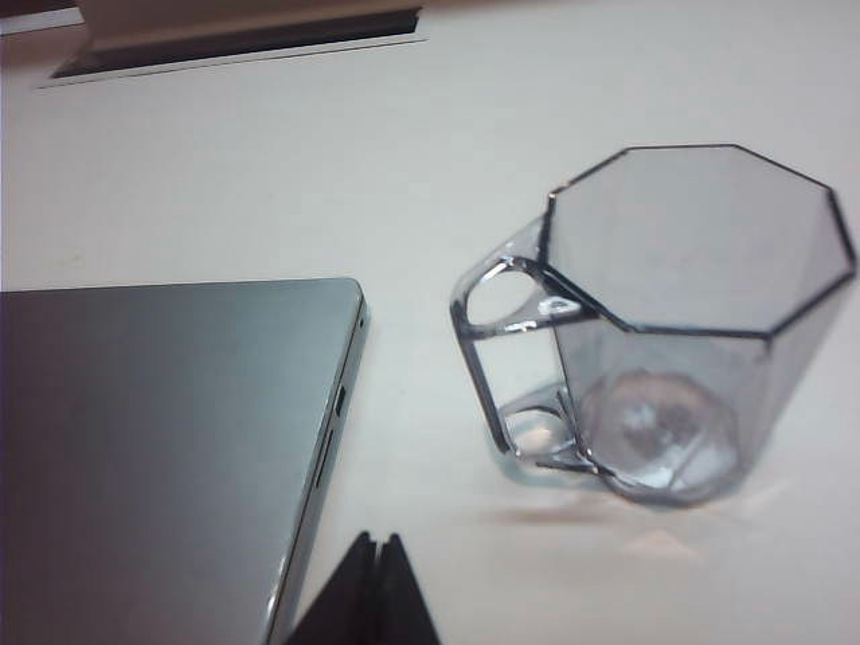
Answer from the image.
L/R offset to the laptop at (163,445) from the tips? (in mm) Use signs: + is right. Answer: -107
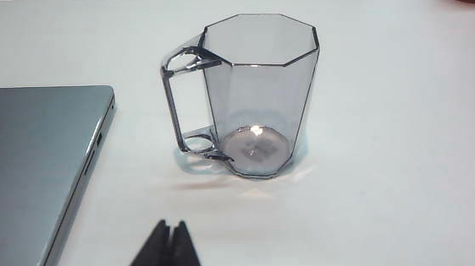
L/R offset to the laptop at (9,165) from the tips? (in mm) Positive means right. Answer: -143
